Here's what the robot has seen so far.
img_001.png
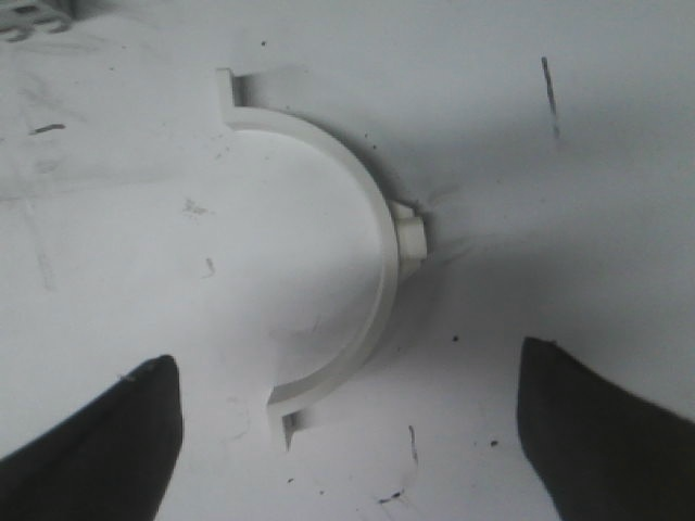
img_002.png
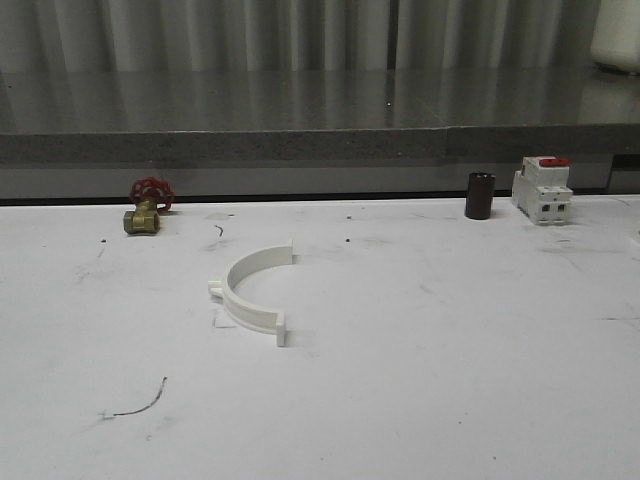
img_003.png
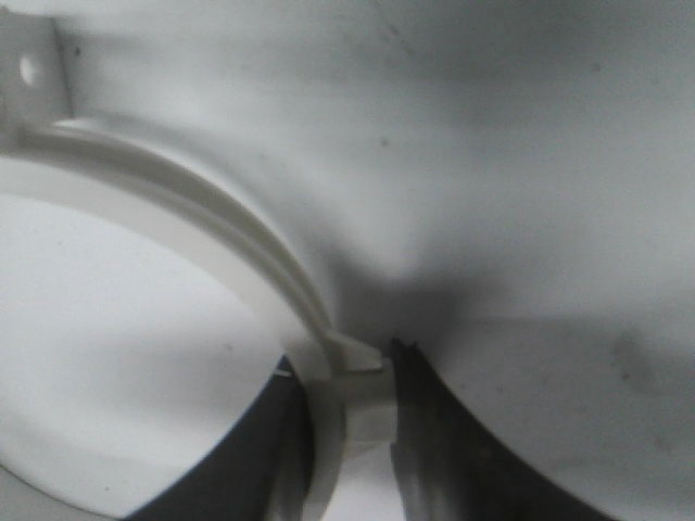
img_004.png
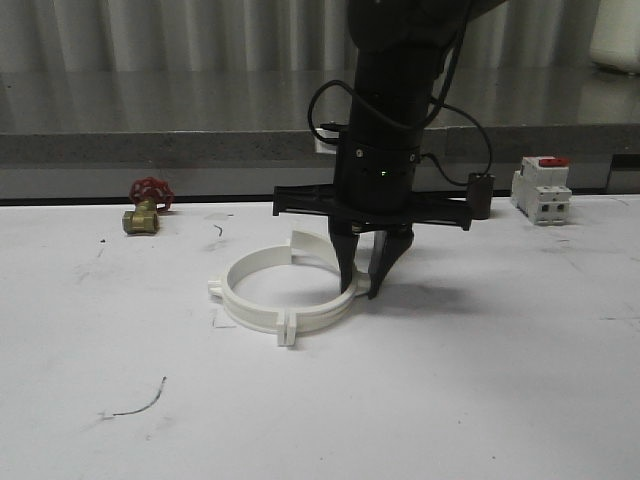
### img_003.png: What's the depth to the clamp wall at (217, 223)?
91 mm.

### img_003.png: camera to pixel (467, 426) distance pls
Roughly 82 mm from the viewpoint.

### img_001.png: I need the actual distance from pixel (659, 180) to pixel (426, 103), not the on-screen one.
Straight line: 106 mm.

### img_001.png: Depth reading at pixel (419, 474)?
Depth: 235 mm.

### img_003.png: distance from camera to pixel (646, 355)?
It's roughly 117 mm from the lens.

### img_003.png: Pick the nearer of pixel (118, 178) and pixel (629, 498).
The closer one is pixel (118, 178).

